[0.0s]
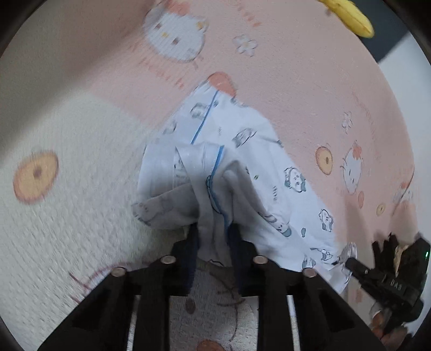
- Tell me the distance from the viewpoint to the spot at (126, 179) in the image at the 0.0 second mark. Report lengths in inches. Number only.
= 5.5
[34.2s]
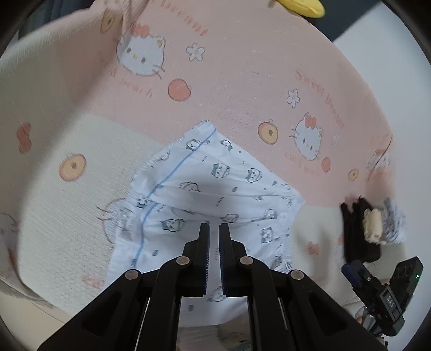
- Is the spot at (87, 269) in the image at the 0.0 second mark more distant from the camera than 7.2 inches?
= No
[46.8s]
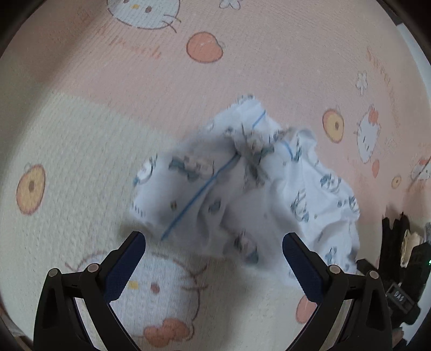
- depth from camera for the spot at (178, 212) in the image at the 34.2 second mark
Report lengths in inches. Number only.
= 10.7
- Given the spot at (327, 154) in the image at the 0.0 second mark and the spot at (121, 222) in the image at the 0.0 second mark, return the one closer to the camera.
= spot at (121, 222) in the image at the 0.0 second mark
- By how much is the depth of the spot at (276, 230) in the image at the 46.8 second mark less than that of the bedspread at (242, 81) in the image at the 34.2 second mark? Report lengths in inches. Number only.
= 9.1
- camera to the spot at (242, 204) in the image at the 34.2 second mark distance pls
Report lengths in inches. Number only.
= 13.3
